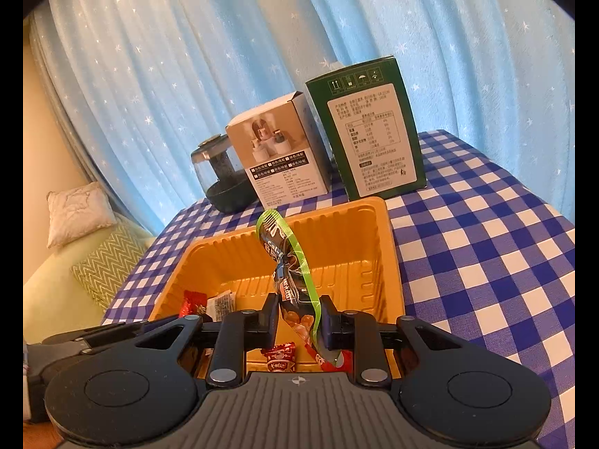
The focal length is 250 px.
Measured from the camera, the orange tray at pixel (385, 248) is 0.208 meters away.
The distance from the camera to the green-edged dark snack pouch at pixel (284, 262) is 0.153 meters.
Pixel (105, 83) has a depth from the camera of 0.760 meters.
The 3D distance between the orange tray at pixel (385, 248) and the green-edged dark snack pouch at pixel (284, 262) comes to 0.098 meters.
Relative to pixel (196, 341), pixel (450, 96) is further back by 0.401 meters.
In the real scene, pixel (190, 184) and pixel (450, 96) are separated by 0.986 meters, point to point.
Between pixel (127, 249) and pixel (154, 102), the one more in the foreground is pixel (154, 102).
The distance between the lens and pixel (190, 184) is 1.001 meters.
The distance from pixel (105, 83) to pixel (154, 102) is 0.385 meters.
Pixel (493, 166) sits 0.329 meters from the camera.
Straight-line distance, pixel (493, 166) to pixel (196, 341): 0.469 meters.
